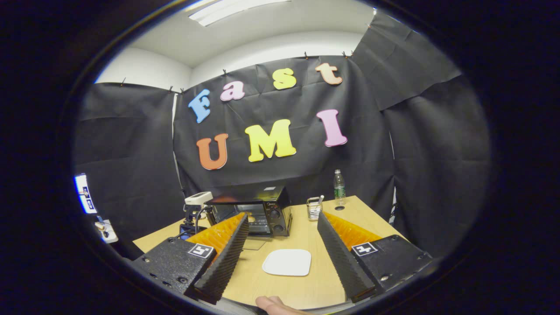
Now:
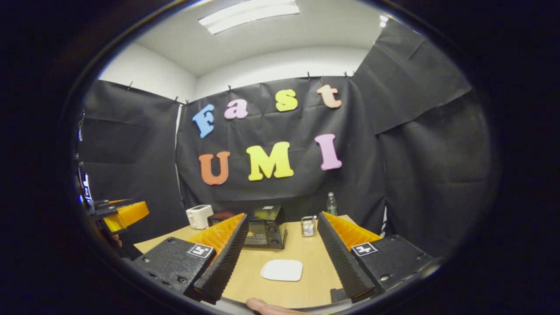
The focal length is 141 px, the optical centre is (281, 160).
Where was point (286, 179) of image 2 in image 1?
[289, 158]
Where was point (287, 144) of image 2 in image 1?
[287, 121]
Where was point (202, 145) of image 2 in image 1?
[199, 130]
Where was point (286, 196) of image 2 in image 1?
[289, 177]
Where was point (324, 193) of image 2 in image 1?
[330, 171]
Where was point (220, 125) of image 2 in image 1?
[217, 108]
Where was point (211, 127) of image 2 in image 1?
[207, 111]
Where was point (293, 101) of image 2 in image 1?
[291, 79]
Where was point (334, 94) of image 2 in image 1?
[334, 72]
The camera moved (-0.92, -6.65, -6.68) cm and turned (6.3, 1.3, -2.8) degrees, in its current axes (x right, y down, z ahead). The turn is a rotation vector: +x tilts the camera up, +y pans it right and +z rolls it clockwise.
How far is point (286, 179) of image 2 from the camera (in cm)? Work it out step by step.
In image 1: (289, 158)
Lens distortion: small
With the camera's turn undone = (289, 158) rotated by (-6.3, -1.3, 2.8) degrees = (286, 174)
Parallax in y = 174 - 179 = -5 px, too small to triangulate
Depth by eye ~ 107.4 cm
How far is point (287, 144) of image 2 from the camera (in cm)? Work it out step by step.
In image 1: (287, 121)
Lens distortion: too large to triangulate
Depth by eye ~ 113.1 cm
